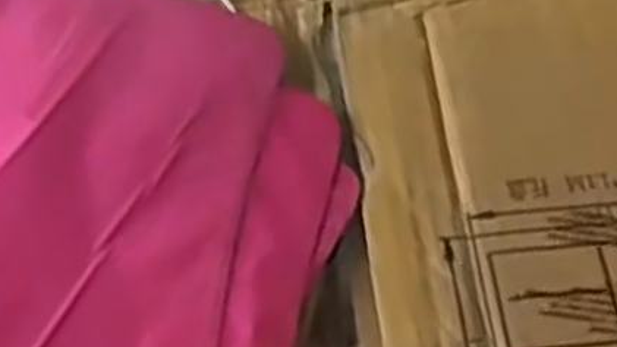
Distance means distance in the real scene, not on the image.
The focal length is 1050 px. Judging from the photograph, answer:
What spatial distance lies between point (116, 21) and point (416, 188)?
113 mm

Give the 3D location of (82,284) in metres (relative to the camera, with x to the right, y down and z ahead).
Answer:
(-0.064, 0.031, 0.293)

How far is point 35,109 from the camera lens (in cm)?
32.2

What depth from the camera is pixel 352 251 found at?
0.31 metres

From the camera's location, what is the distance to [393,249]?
31.0cm

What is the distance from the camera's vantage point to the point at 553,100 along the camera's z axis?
33.5cm

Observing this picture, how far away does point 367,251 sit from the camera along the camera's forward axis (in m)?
0.31

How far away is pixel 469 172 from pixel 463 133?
0.045 ft

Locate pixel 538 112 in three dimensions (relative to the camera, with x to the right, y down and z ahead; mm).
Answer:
(72, -19, 333)

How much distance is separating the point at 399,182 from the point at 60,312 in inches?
4.25

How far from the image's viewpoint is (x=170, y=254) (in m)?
0.30

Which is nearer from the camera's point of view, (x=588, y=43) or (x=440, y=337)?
(x=440, y=337)

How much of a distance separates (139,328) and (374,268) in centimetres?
7.1

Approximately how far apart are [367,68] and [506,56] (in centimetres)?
4.5

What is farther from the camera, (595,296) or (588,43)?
(588,43)

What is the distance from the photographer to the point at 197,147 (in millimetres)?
318

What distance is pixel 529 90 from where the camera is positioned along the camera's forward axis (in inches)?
13.25

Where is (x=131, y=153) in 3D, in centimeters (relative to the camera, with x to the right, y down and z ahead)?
(-5.4, -0.6, 31.6)

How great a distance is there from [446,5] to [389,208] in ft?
0.27

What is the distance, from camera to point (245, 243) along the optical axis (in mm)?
303
